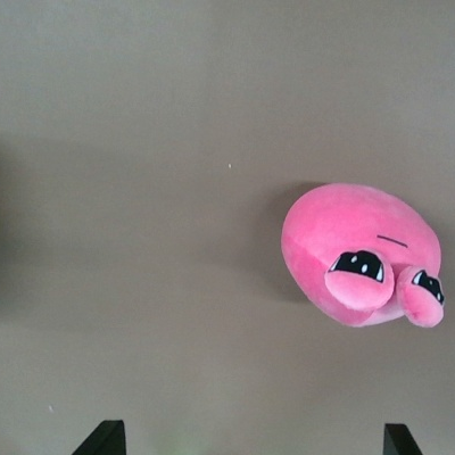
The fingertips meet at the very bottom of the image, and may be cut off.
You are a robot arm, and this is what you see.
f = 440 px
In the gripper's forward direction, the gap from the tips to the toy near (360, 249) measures 271 mm.
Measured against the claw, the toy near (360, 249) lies right.
